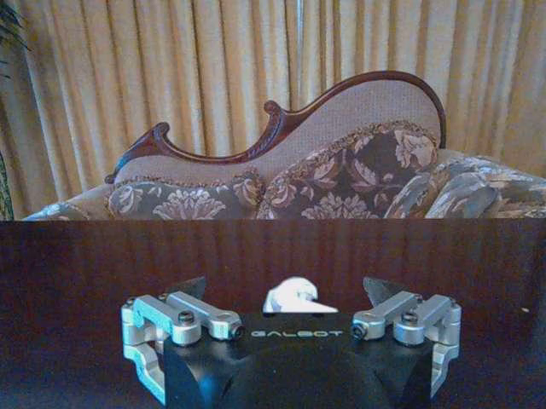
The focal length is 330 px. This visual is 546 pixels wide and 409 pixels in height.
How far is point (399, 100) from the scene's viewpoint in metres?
1.474

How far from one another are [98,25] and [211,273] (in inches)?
88.96

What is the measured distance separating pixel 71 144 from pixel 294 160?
1.636 meters

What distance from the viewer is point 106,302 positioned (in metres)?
0.315

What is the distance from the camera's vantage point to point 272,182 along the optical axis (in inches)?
56.74

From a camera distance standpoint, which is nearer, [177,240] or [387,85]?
[177,240]

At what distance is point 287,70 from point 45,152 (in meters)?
1.732

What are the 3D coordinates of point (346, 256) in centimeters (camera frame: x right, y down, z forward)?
(8.7, 5.7, 37.8)

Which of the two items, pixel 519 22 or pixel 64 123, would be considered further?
pixel 64 123

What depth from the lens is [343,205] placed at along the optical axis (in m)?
1.348

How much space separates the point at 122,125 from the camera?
2206 millimetres

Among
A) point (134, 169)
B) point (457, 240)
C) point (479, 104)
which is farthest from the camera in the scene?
point (479, 104)

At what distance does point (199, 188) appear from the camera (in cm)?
150.9

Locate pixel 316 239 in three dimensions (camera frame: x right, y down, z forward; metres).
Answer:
(0.060, 0.041, 0.426)

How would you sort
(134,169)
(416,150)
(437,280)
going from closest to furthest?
(437,280) < (416,150) < (134,169)

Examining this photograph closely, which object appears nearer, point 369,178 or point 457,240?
point 457,240

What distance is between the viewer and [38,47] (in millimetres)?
2083

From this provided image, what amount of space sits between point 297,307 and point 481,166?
118.9cm

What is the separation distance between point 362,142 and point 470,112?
1.139 m

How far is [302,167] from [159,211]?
0.647 meters

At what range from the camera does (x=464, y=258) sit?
368 millimetres

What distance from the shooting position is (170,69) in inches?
80.61

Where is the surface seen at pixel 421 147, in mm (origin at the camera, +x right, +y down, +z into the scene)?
(597, -232, 1307)
